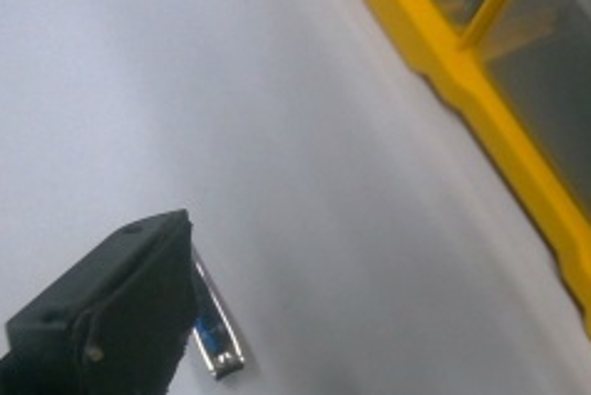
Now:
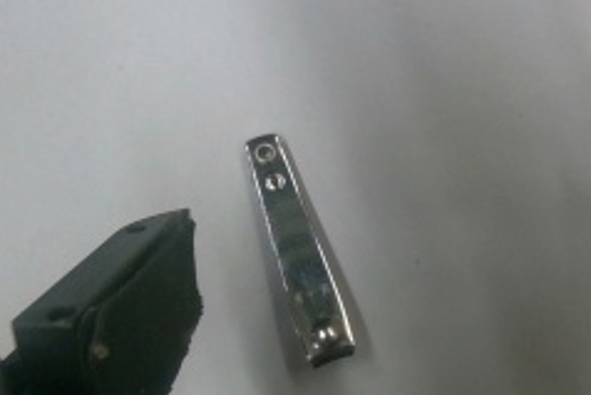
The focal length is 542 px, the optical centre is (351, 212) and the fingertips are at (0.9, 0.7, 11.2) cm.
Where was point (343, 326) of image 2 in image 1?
[235, 351]
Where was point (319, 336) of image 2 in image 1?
[219, 359]
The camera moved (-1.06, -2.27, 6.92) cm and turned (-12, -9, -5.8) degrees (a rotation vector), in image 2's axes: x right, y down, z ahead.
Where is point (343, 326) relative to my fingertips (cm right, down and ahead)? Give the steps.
In image 1: (235, 351)
Lens distortion: small
Corrected for the turn = (235, 351) rotated by (12, 9, 5.8) degrees = (317, 225)
Disparity in y = 225 - 326 = -101 px
Pixels from centre = 225 - 212 = 13 px
Depth = (focal length · move down - pixels from centre · move ahead) / disparity = (542 · (-2.27) - 13 · 6.92) / (-101) = (-1230.34 - 89.96) / (-101) = -1320.3 / (-101) = 13.1 cm
Right of the camera = (x - centre x) · depth / focal length = (343 - 351) · 13.1 / 542 = -0.2 cm
Down from the camera = (y - centre y) · depth / focal length = (326 - 212) · 13.1 / 542 = 2.8 cm
Offset = (right, down, depth) - fingertips = (-0.2, 2.8, 13.1) - (0.9, 0.7, 11.2) = (-1.1, 2.1, 1.9) cm
Would the fingertips close on that exact spot? no
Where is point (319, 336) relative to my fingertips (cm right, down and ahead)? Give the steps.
In image 1: (219, 359)
Lens distortion: small
Corrected for the turn = (219, 359) rotated by (12, 9, 5.8) degrees = (302, 231)
Disparity in y = 231 - 336 = -105 px
Pixels from centre = 231 - 212 = 19 px
Depth = (focal length · move down - pixels from centre · move ahead) / disparity = (542 · (-2.27) - 19 · 6.92) / (-105) = (-1230.34 - 131.48) / (-105) = -1361.82 / (-105) = 13.0 cm
Right of the camera = (x - centre x) · depth / focal length = (319 - 351) · 13.0 / 542 = -0.8 cm
Down from the camera = (y - centre y) · depth / focal length = (336 - 212) · 13.0 / 542 = 3.0 cm
Offset = (right, down, depth) - fingertips = (-0.8, 3.0, 13.0) - (0.9, 0.7, 11.2) = (-1.7, 2.3, 1.8) cm
Would the fingertips close on that exact spot? no
